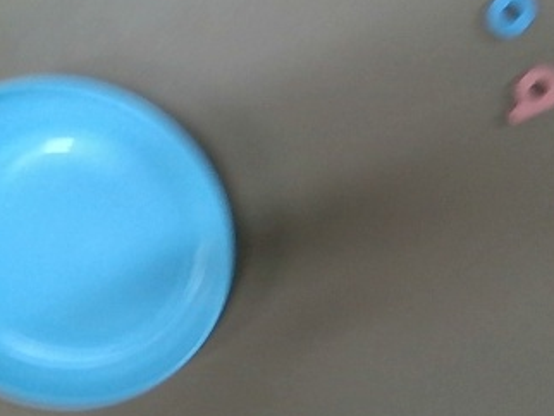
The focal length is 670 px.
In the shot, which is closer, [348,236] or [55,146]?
[55,146]

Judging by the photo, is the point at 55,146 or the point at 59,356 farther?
the point at 59,356

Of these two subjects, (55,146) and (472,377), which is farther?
(472,377)

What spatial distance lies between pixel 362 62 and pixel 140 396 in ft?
0.82

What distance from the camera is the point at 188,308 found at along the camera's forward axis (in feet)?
1.31

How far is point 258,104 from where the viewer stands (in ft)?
1.27

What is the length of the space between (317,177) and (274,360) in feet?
0.40

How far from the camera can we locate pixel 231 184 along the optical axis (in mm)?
398

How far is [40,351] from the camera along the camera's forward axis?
1.335 ft

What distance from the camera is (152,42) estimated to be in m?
0.37

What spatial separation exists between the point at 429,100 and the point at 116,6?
0.19 m

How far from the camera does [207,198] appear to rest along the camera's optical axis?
38.1 cm

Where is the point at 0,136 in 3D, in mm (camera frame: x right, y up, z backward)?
(-158, 41, -373)

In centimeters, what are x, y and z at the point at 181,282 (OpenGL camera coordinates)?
(-5.8, -4.5, -40.0)

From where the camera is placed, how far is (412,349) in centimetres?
43.4

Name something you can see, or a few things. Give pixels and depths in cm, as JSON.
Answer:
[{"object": "blue plate", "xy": [57, 236], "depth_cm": 39.3}]

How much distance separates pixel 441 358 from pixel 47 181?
0.889ft

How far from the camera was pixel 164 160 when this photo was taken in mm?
379
